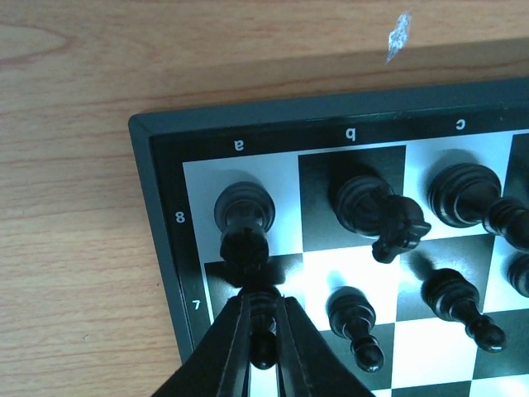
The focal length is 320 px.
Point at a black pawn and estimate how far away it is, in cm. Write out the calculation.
Pixel: (351, 314)
Edge pixels: (334, 292), (383, 365)
Span in the image = sqrt((383 - 334)**2 + (365 - 292)**2) = 88 px
True span ~ 2.6 cm
Distance from the camera = focal length * true span / span in the image = 320 * 2.6 / 88 = 9.5 cm
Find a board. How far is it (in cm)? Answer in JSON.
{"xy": [291, 146], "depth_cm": 9.1}
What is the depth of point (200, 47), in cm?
9.7
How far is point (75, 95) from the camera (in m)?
0.100
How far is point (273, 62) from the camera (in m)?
0.099
